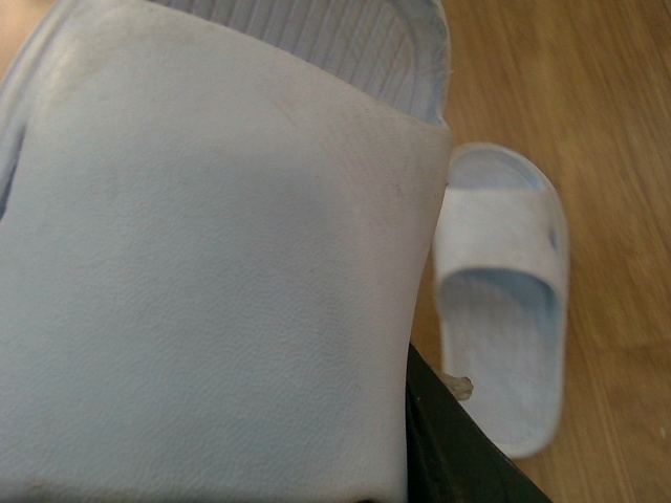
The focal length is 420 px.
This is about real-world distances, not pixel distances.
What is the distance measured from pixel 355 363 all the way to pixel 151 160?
0.043 m

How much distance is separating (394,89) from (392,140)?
0.027m

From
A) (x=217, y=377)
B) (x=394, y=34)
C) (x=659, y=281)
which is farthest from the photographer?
(x=659, y=281)

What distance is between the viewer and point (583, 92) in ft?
1.111

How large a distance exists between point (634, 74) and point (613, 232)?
12.9cm

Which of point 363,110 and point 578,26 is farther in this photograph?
point 578,26

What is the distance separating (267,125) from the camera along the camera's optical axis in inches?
2.55

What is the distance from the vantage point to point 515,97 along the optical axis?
1.152ft

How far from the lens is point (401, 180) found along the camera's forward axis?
0.073 metres

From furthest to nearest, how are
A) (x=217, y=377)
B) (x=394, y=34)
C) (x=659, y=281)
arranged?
1. (x=659, y=281)
2. (x=394, y=34)
3. (x=217, y=377)

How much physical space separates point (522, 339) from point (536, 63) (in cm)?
23.3

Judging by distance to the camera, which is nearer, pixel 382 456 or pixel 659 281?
pixel 382 456

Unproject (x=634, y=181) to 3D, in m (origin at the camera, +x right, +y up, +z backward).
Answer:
(0.233, 0.059, -0.321)

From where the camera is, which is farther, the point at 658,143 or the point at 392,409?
the point at 658,143

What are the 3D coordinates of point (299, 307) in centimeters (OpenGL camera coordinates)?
(-0.5, -0.7, -6.1)

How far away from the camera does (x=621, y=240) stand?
0.314 metres

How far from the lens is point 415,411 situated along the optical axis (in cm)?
6.5

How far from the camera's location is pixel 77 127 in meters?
0.063

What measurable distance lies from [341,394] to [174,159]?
42mm

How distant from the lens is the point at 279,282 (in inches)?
2.40

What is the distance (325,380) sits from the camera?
0.060 meters

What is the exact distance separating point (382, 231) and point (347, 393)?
2.6 cm

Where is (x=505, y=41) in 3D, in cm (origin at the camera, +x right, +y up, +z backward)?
(15.0, 19.0, -36.4)
